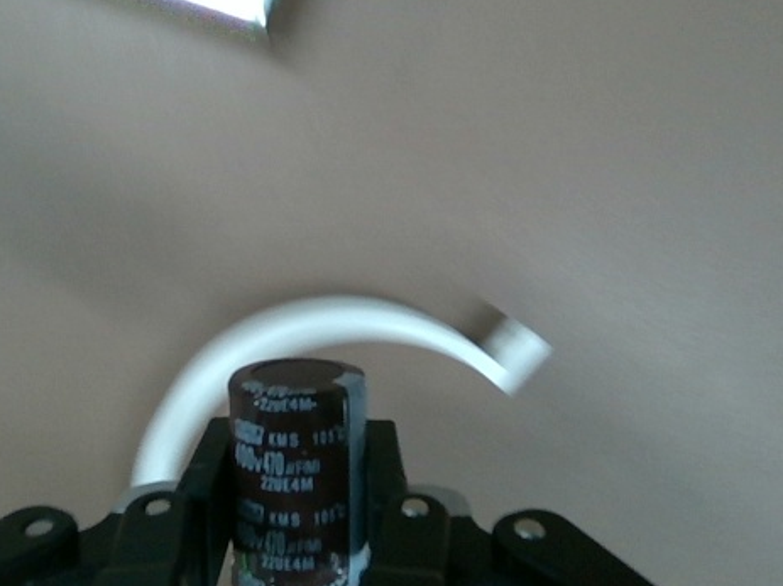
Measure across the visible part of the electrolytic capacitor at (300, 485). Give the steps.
Actual size ≈ 2.6 cm
Edge pixels: (236, 488), (363, 484)
Apparent size = √((363 - 236)² + (488 - 484)²) = 127 px
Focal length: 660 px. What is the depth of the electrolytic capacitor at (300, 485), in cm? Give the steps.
Depth = focal length × actual size / apparent size = 660 × 2.6 / 127 = 13.5 cm
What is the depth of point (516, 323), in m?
0.270
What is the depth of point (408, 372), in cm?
27.0
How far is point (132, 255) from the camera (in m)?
0.259
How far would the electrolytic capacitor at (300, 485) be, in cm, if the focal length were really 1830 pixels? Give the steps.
Depth = focal length × actual size / apparent size = 1830 × 2.6 / 127 = 37.5 cm
